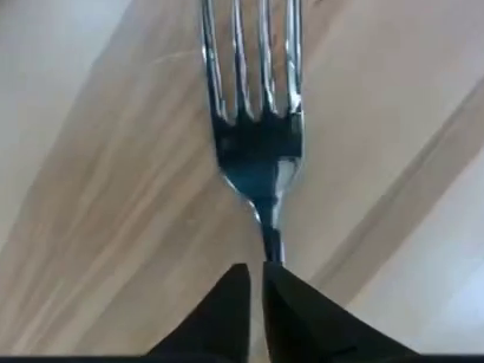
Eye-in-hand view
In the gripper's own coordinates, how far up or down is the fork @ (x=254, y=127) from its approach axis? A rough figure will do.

up 4 cm

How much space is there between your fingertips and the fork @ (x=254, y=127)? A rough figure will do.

~4 cm

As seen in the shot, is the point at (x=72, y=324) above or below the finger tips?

below

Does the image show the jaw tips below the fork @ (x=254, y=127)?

yes

